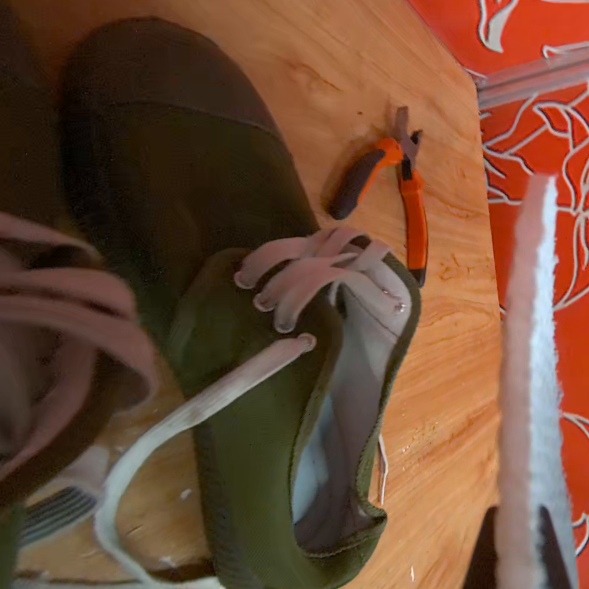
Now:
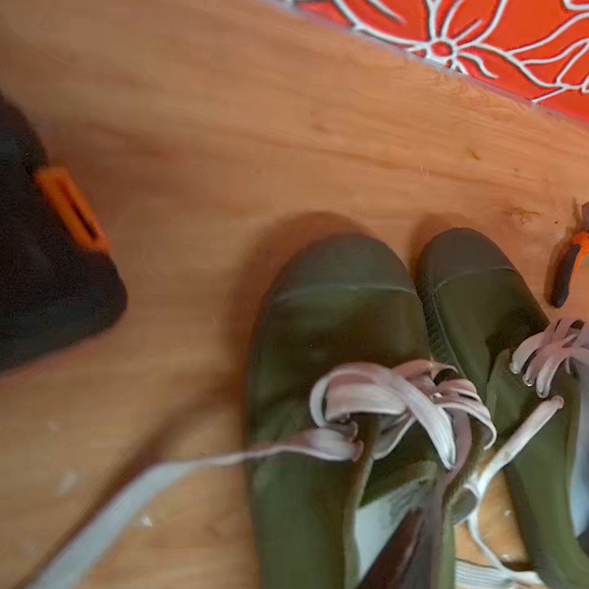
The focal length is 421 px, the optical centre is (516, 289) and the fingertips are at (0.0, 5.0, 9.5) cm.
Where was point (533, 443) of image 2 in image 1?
[248, 397]
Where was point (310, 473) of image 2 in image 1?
out of view
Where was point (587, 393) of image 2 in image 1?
[353, 336]
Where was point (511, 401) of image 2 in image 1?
[225, 333]
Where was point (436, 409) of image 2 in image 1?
out of view
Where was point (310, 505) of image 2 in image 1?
out of view
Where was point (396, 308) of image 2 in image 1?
out of view
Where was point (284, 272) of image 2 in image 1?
out of view
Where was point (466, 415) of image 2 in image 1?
[84, 344]
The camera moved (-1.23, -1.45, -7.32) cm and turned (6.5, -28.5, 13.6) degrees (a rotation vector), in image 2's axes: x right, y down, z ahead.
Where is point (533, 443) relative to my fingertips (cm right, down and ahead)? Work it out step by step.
Match in image 1: (248, 397)
Lens distortion: small
With the camera's turn undone = (248, 397) rotated by (-6.5, 28.5, -13.6) degrees = (513, 461)
Disparity in x = 513 - 533 = -20 px
Pixels from centre = 513 - 516 = -3 px
Depth = (focal length · move right - pixels from centre · move ahead) / disparity = (421 · (-1.23) - (-3) · (-7.32)) / (-20) = (-517.83 - 21.96) / (-20) = -539.79 / (-20) = 27.0 cm
Right of the camera ≈ 1.1 cm
Down from the camera ≈ 9.2 cm
From the fingertips = (right, down, depth) - fingertips = (1.1, 9.2, 27.0) - (0.0, 5.0, 9.5) = (1.1, 4.2, 17.5) cm
Between the fingers? no
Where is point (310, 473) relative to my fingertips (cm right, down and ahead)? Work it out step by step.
Match in image 1: out of view, so can't triangulate
Estimated depth ≈ 18.2 cm
Right of the camera ≈ -9.0 cm
Down from the camera ≈ 7.4 cm
From the fingertips = (right, down, depth) - fingertips = (-9.0, 7.4, 18.2) - (0.0, 5.0, 9.5) = (-9.0, 2.4, 8.7) cm
Between the fingers? no
